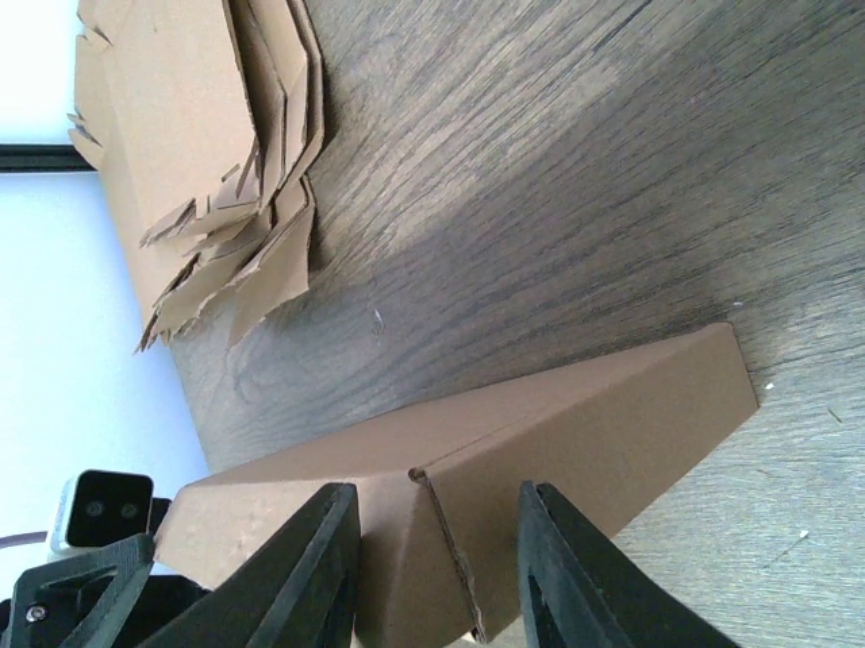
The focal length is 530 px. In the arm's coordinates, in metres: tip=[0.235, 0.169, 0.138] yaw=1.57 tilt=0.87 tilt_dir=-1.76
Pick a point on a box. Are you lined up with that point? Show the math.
Box: pixel (611, 428)
Spot straight below the gripper: (438, 514)
Offset right in the image ≈ 0.005 m
Offset up in the image ≈ 0.003 m
Image right, in the arm's axes = (cos(yaw), sin(yaw)) = (cos(1.57), sin(1.57)) = (0.001, 1.000)
Image up, in the arm's axes = (-sin(yaw), cos(yaw)) = (-1.000, 0.001)
Move = offset right × image right + offset up × image up = 0.005 × (0.001, 1.000) + 0.003 × (-1.000, 0.001) = (-0.003, 0.005) m
Target = tip + move = (0.235, 0.169) + (-0.003, 0.005) = (0.232, 0.174) m
Length of the move = √((-0.003)² + 0.005²) = 0.006 m
Lined up (within 0.02 m)? 0.006 < 0.02, so yes
